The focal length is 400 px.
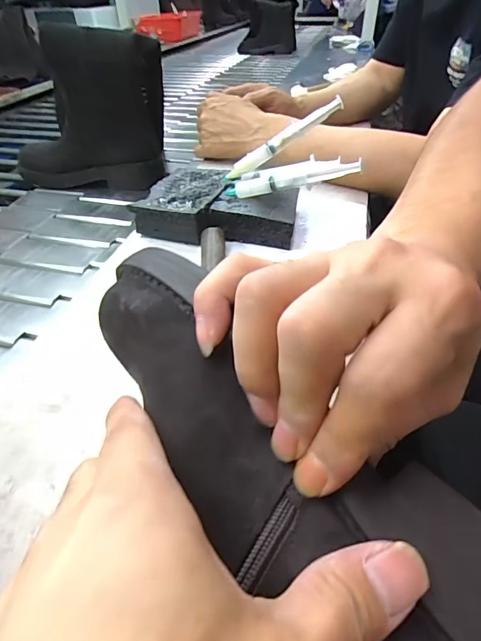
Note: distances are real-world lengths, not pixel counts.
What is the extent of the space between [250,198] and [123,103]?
35.7 centimetres

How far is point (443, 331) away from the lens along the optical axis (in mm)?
129

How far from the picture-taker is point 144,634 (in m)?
0.07

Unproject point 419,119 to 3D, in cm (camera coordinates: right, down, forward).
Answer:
(34.1, -38.5, 76.4)

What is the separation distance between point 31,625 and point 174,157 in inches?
32.75

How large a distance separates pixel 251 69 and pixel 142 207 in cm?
157.9

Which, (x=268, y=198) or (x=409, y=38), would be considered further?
(x=409, y=38)

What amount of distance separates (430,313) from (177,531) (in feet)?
0.32

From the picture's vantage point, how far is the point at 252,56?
204.0 centimetres

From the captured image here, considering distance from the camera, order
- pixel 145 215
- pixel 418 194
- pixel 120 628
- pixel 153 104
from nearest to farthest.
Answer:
pixel 120 628 < pixel 418 194 < pixel 145 215 < pixel 153 104

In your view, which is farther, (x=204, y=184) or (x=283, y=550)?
(x=204, y=184)

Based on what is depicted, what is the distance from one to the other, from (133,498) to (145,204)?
14.33 inches

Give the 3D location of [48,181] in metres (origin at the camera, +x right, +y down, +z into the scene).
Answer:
(-0.332, -0.240, 0.691)

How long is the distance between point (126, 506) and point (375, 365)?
0.262ft

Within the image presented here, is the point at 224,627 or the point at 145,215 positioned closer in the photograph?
the point at 224,627

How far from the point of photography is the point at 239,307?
140mm

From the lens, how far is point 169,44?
7.755 ft

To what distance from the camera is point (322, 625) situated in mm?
96

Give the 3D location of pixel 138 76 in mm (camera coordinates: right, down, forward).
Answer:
(-159, -379, 621)

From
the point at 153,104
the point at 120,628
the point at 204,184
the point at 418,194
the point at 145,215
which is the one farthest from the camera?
the point at 153,104

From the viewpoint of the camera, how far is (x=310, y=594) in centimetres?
10.8

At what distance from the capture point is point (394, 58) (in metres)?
0.73

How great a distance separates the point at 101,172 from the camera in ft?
2.15
